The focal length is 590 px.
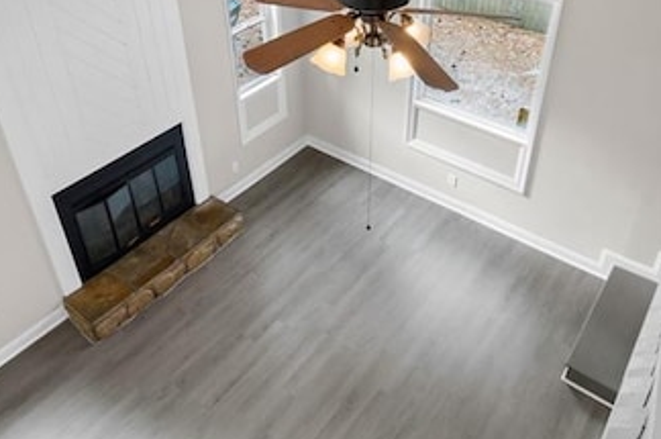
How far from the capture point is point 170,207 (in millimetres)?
5631

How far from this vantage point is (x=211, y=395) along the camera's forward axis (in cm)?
460

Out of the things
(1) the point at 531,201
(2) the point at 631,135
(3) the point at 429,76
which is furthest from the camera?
(1) the point at 531,201

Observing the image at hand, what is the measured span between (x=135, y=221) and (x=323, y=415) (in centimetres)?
233

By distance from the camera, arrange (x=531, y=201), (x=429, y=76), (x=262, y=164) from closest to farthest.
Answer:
(x=429, y=76), (x=531, y=201), (x=262, y=164)

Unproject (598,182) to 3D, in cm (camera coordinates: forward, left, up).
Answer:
(489, -225, 33)

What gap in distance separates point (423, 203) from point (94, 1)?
142 inches

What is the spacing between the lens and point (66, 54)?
4128mm

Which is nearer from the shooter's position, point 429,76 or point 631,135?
point 429,76

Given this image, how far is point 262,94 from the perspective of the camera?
5.99m

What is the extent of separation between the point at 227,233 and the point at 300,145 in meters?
1.67

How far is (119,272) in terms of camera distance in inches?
203

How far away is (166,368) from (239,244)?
1.37m

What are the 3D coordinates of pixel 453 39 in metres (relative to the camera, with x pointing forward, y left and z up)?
(5.12, -1.11, 1.62)

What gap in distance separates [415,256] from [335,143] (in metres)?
1.75

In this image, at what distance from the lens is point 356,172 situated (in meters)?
6.48

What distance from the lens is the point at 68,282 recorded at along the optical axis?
4979 mm

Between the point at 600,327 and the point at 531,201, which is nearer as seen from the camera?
the point at 600,327

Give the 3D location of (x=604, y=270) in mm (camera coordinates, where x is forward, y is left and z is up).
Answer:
(5275, -2427, -422)

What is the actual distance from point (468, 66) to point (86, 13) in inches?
125

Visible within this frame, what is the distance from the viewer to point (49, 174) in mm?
4423

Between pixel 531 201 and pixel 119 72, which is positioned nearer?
pixel 119 72

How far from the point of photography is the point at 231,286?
5.35 m
